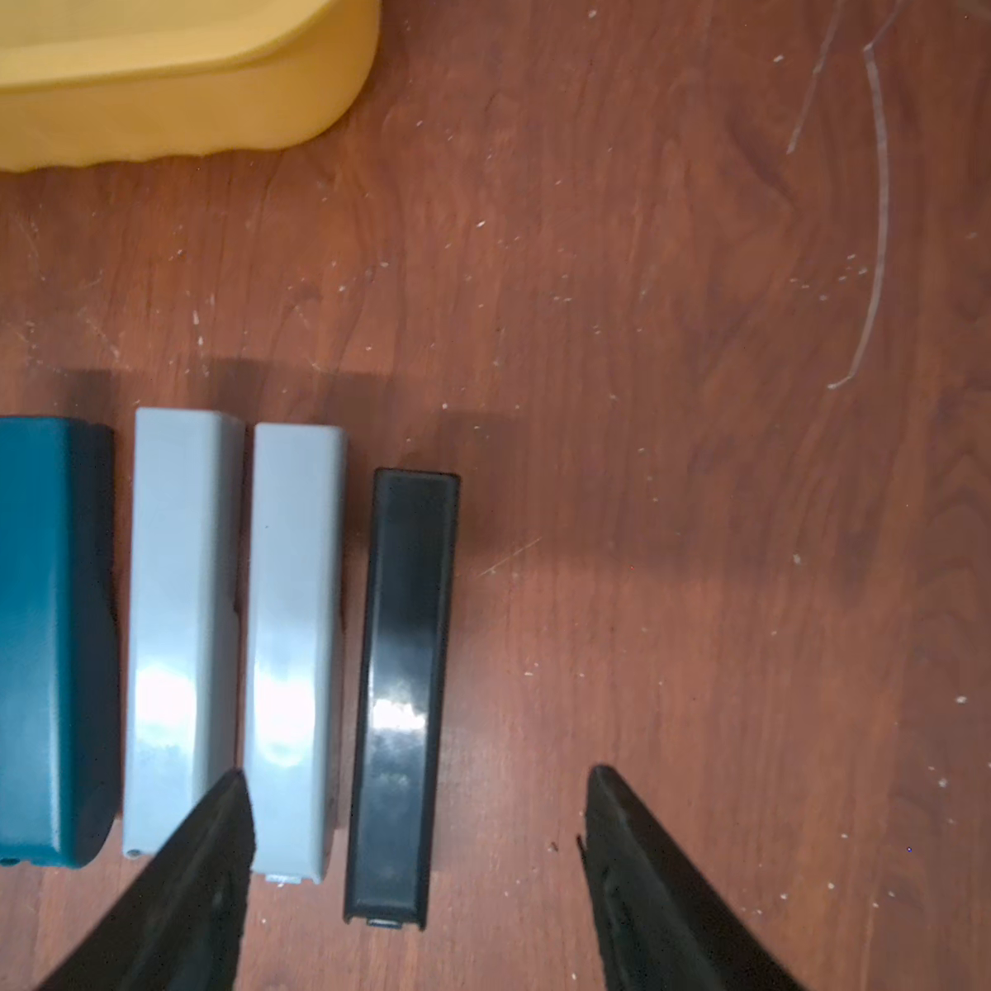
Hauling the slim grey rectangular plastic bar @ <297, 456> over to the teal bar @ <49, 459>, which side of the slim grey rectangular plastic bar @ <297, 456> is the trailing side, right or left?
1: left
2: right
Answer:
2
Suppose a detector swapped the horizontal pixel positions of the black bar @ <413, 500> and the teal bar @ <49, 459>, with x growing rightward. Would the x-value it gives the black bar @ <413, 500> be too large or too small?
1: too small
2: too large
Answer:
1
